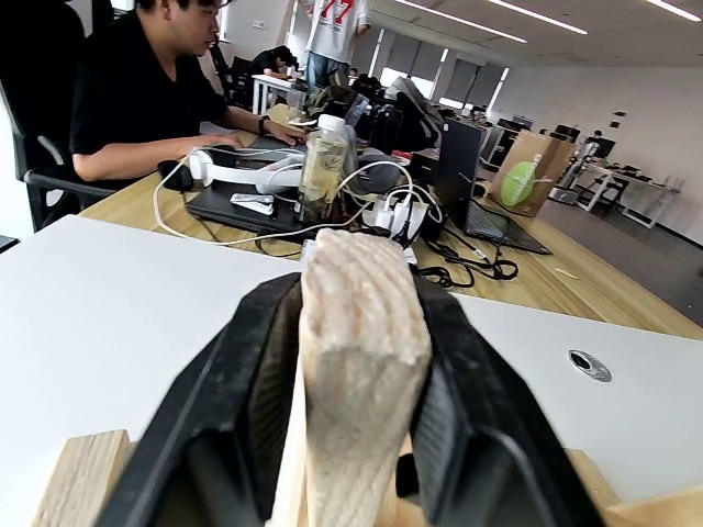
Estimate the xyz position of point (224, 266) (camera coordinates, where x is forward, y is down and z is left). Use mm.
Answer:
(462, -8, 173)

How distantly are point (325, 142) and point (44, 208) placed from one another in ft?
3.222

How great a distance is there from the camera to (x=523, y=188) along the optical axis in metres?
1.203

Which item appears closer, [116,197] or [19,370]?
[19,370]

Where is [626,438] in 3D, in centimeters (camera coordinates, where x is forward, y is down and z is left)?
(36.5, 18.3, -30.4)

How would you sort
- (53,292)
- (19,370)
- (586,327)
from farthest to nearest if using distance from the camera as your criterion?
(586,327) → (53,292) → (19,370)

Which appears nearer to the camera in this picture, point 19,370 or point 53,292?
point 19,370

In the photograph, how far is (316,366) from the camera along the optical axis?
6.3cm

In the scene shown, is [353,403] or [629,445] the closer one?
[353,403]

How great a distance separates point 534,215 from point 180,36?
4.115ft

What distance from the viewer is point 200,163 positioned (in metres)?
0.636

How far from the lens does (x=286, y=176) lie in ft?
2.059

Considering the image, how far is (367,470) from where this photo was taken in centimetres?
8.1

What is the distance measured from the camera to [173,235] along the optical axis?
1.665 feet

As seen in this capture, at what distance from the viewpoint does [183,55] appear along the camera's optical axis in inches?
37.31

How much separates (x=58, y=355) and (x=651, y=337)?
0.847 meters

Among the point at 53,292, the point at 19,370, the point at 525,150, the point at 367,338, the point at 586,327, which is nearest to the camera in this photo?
the point at 367,338

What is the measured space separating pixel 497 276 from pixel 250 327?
682 millimetres

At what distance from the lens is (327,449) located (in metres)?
0.077

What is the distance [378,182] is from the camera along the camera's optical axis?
26.65 inches

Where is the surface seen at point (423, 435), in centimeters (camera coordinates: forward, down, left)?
(6.5, 3.2, -1.4)

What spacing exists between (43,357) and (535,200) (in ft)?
4.431

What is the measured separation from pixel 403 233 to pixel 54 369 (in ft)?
1.679
